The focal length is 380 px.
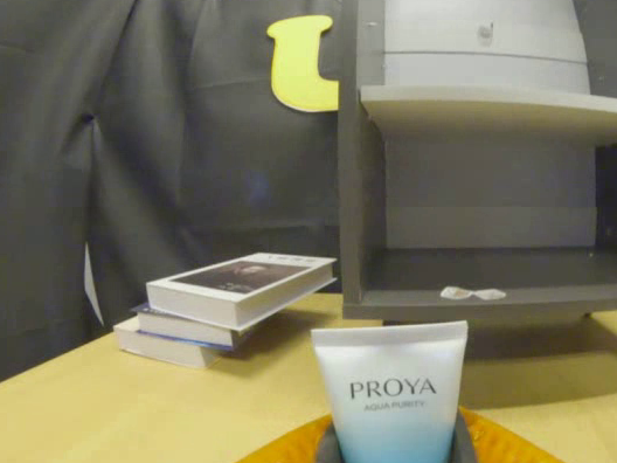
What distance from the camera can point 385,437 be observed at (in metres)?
0.105

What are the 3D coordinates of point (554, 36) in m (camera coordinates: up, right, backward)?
(0.407, 0.408, -0.472)

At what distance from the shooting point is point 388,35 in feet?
1.825

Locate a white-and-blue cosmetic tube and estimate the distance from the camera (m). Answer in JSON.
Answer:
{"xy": [388, 421], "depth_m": 0.106}

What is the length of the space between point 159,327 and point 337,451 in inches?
18.53

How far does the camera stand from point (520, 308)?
0.277m

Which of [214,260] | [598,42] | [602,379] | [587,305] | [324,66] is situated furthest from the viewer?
[214,260]

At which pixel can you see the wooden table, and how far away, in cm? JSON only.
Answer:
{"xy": [118, 410], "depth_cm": 36.6}

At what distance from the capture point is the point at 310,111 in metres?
0.846

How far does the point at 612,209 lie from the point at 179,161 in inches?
38.01

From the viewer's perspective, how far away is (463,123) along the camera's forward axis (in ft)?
1.235

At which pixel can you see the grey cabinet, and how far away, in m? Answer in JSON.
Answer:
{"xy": [505, 105], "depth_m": 0.278}

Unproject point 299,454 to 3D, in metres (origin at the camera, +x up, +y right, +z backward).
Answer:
(-0.083, -0.008, -0.104)

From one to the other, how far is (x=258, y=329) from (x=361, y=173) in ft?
1.357

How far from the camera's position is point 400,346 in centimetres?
10.9

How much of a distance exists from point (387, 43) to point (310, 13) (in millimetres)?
433

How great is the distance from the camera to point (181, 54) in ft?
2.983

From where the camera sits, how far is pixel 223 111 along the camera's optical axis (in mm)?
902

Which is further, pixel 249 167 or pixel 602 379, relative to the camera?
pixel 249 167

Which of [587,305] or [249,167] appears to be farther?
[249,167]
